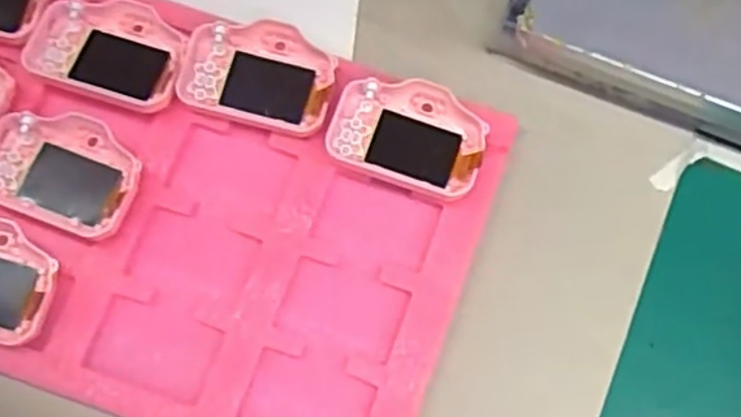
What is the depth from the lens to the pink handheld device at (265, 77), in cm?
44.3
